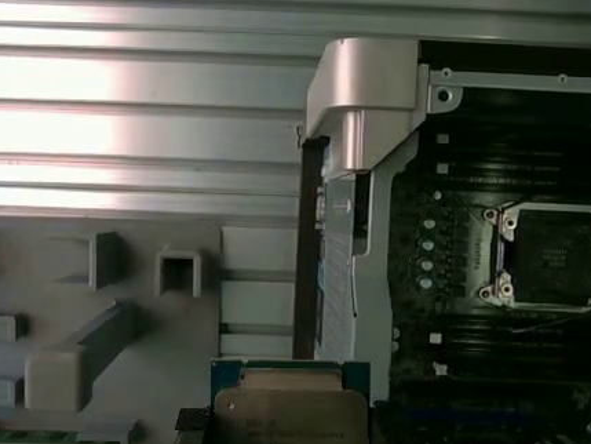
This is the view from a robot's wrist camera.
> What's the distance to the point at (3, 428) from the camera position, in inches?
Roughly 15.3 inches from the viewpoint.
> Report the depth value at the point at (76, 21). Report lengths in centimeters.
The point at (76, 21) sits about 39.1 centimeters away.
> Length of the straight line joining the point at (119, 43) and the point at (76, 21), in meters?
It's about 0.036 meters.
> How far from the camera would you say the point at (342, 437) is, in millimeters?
Somewhere near 151 millimeters.
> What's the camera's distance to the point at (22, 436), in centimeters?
37.9 centimeters.
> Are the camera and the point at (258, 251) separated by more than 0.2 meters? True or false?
true
